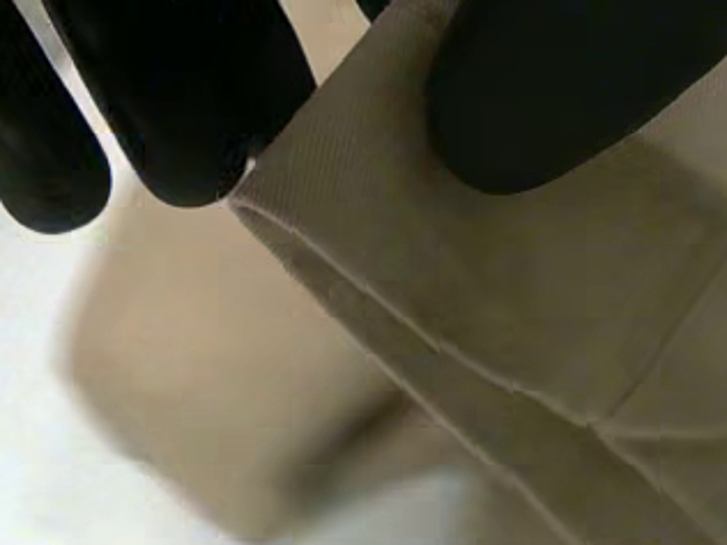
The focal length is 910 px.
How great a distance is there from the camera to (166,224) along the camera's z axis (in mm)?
452

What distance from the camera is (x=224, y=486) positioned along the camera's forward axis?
1.030ft

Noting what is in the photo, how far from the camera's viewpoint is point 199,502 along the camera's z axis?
0.316 m

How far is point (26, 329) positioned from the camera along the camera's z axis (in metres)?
0.474

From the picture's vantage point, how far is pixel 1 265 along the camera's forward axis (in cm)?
55.5

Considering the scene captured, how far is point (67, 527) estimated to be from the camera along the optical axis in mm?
347

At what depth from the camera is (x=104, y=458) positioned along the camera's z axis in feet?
1.184

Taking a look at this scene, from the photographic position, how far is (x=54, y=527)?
352 millimetres

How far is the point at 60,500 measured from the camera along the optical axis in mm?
362
